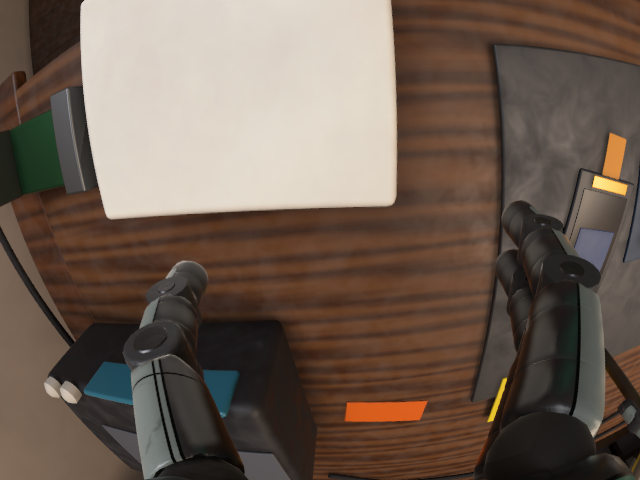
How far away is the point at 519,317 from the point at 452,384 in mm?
601

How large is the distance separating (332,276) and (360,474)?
75.4 cm

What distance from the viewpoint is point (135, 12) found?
0.217 metres

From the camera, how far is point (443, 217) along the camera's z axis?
1.391 ft

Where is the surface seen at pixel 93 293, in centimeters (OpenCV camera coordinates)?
(-48.8, 11.5, 54.0)

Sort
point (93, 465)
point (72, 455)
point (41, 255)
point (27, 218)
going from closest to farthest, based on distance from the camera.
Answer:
point (27, 218)
point (41, 255)
point (72, 455)
point (93, 465)

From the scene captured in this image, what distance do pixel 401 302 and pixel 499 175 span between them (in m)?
0.252

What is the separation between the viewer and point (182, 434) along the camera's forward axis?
0.049m

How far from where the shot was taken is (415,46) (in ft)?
1.084

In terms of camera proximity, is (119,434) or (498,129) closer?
(498,129)

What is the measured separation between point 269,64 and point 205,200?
14.7 cm

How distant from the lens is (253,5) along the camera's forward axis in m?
0.218

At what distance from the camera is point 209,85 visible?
25.1 cm

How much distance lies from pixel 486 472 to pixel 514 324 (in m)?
0.069

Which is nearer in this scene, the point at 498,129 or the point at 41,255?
the point at 498,129

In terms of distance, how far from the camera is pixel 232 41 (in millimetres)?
233

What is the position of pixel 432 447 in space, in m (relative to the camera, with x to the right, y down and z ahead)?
(0.313, 0.578, 0.693)

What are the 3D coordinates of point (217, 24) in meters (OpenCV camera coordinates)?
(-0.093, -0.196, 0.226)

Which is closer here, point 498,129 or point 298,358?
point 498,129

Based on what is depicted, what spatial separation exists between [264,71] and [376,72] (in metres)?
0.098

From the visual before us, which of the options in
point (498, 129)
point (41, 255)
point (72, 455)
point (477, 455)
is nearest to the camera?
point (498, 129)

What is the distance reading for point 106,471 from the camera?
1.126 meters

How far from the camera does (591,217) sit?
0.377m
